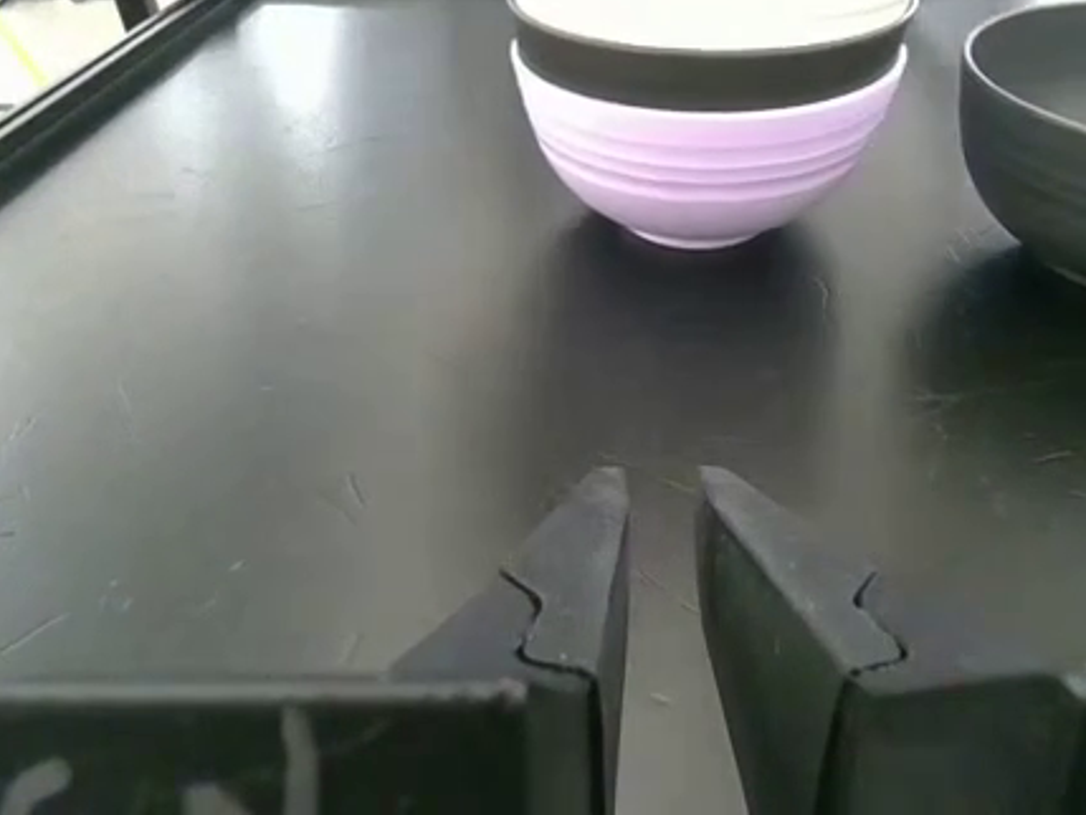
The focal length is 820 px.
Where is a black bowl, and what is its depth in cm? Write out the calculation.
Location: (667, 79)
Edge pixels: (519, 51), (897, 53)
Span in pixels = sqrt((897 - 519)**2 + (53 - 51)**2) = 378 px
Real span ~ 12.6 cm
Distance from the camera = focal length * real span / span in pixels = 820 * 12.6 / 378 = 27.3 cm
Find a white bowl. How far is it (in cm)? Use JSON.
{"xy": [818, 8], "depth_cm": 24.1}
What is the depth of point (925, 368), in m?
0.286
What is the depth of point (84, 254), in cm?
36.8
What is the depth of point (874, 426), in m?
0.265
